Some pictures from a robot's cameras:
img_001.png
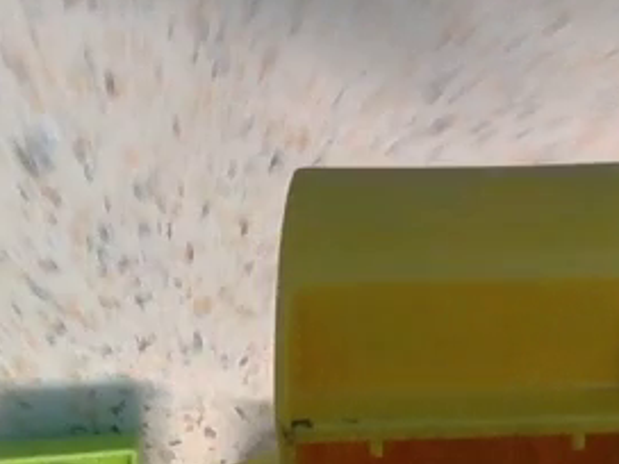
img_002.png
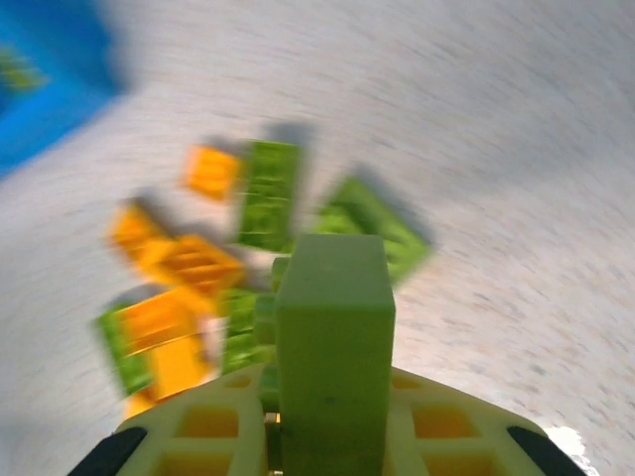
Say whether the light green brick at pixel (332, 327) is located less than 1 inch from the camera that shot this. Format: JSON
{"answer": false}

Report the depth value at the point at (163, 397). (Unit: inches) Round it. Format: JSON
{"answer_in": 10}

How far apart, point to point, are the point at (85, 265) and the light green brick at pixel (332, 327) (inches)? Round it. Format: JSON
{"answer_in": 12}

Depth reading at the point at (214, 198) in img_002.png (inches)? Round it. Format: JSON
{"answer_in": 10}

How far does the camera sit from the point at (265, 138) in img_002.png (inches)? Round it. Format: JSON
{"answer_in": 10}

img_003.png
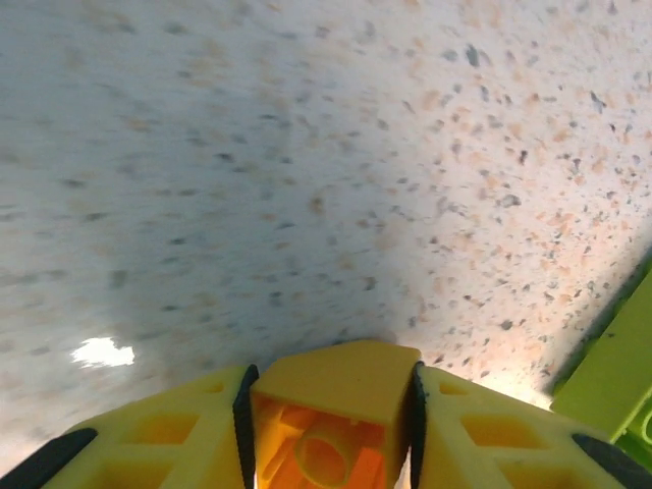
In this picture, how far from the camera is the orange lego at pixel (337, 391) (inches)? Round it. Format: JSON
{"answer_in": 3}

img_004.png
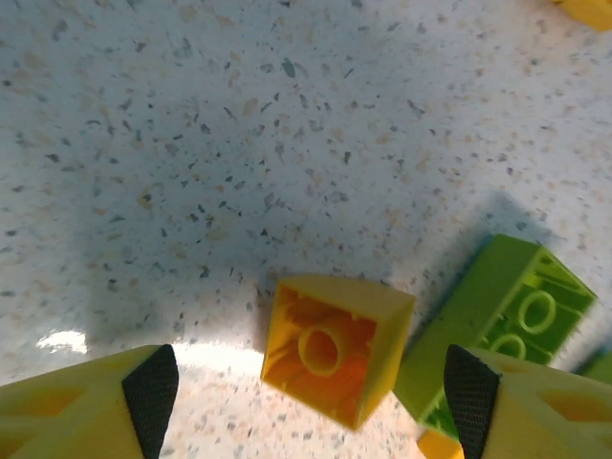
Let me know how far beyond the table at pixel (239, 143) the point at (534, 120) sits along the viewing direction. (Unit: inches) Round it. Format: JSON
{"answer_in": 1}

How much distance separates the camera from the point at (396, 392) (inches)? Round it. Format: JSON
{"answer_in": 5}

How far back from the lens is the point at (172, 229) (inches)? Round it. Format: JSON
{"answer_in": 4}

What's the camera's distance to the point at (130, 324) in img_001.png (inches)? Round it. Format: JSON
{"answer_in": 8}

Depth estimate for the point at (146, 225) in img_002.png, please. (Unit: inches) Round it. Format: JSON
{"answer_in": 10}

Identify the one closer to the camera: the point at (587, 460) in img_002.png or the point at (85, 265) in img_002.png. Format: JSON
{"answer": "point at (587, 460) in img_002.png"}

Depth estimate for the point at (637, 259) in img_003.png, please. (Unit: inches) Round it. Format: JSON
{"answer_in": 5}

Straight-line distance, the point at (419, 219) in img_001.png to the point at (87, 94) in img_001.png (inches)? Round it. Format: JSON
{"answer_in": 5}

